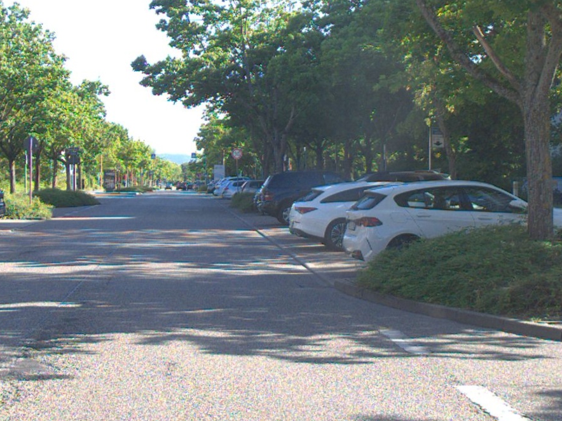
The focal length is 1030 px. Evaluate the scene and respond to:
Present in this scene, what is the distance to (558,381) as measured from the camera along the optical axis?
27.5 ft

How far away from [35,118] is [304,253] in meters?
45.0

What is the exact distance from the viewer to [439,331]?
11.1 meters

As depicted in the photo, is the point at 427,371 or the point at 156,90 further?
the point at 156,90

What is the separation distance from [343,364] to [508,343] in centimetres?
222

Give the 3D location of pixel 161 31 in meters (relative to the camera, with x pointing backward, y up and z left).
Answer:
(-47.92, 8.05, 5.66)

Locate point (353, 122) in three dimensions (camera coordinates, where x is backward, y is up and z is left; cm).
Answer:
(-6969, 565, -484)

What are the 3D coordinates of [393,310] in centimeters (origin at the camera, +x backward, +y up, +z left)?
(-1300, -118, -140)

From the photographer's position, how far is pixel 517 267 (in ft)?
41.3

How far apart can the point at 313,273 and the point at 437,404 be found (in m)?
10.5

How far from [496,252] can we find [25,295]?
619cm

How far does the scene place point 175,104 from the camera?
51455 mm

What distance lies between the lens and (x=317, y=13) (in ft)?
177

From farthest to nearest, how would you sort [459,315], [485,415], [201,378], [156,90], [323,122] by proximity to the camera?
[323,122], [156,90], [459,315], [201,378], [485,415]

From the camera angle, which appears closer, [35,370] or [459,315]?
[35,370]

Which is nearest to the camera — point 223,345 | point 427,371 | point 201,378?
point 201,378

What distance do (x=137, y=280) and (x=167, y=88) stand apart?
33.5 meters

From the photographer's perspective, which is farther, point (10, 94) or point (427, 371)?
point (10, 94)

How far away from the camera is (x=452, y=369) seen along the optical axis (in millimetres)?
8832

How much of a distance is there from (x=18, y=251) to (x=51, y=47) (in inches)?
1610

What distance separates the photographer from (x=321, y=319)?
11.8 metres

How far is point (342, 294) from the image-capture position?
14.7 metres

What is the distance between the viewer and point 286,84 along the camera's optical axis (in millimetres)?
49524
